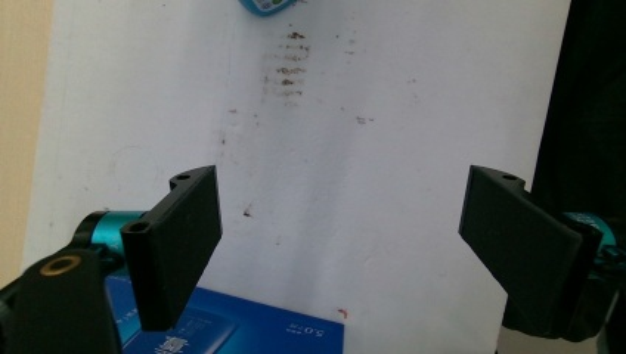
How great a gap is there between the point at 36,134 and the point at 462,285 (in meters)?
0.48

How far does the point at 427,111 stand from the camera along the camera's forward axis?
299mm

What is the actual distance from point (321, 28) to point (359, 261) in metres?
0.23

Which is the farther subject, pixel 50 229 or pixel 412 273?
pixel 50 229

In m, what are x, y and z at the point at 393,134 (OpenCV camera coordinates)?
(0.076, -0.040, 0.303)

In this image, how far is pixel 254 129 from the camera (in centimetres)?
31.8

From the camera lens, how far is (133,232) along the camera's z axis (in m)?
0.06

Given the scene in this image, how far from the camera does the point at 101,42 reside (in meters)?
0.33

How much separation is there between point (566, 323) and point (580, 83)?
1.032ft

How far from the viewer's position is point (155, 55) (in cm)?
32.8

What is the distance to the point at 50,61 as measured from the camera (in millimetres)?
342

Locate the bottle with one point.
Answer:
(265,5)

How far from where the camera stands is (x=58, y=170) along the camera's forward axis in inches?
13.61

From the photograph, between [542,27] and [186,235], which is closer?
[186,235]

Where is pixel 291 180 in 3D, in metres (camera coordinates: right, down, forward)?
(-0.021, 0.004, 0.316)

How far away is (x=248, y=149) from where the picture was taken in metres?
0.32

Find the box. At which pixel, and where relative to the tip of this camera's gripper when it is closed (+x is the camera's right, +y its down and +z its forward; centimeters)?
(229, 328), offset (-8.0, 11.9, 15.4)

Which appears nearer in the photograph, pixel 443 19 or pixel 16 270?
pixel 443 19

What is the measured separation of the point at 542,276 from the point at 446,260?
248mm
